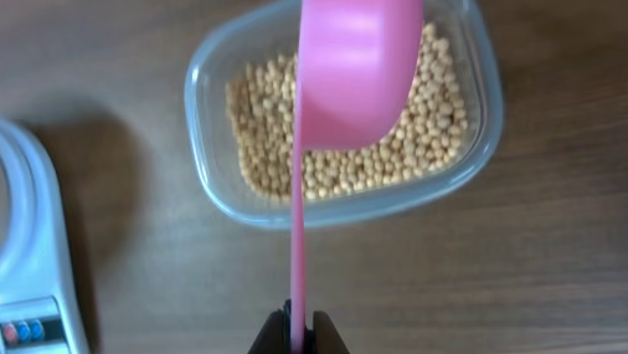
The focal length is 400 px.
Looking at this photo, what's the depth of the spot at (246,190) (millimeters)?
235 mm.
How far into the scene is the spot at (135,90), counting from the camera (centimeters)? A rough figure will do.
32 cm.
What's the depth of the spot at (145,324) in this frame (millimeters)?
309 mm.
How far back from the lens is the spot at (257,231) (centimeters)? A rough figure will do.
29 cm.
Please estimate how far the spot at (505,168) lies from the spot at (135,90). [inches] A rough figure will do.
11 in.
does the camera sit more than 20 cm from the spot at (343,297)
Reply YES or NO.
YES.
